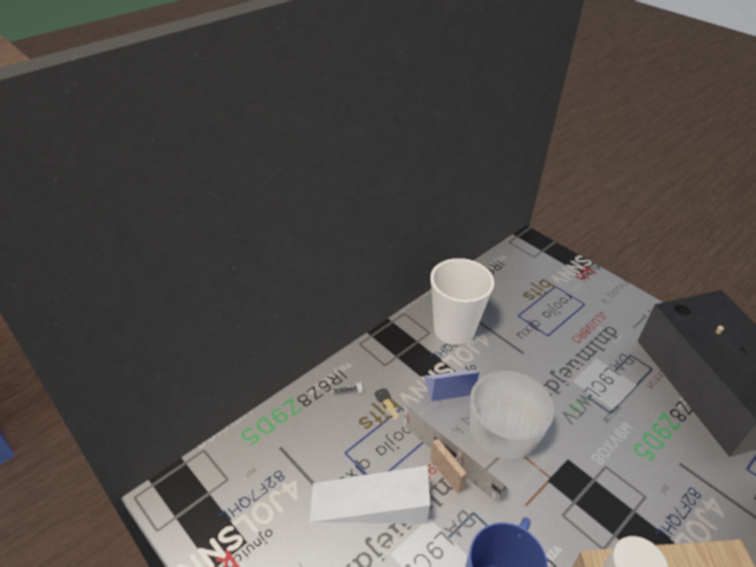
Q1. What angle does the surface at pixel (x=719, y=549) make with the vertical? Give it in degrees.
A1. 90

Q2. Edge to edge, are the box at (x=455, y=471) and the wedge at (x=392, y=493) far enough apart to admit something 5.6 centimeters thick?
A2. No

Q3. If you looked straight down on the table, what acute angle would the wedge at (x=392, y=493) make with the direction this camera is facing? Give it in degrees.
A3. 89

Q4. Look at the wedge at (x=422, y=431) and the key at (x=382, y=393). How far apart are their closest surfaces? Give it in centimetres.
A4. 1.3

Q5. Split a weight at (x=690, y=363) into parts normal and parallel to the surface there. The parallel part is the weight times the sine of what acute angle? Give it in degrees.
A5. 90

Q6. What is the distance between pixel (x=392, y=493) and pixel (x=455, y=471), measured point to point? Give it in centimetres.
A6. 7.6

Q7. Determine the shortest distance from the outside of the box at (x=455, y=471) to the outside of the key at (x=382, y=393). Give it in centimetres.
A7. 7.1

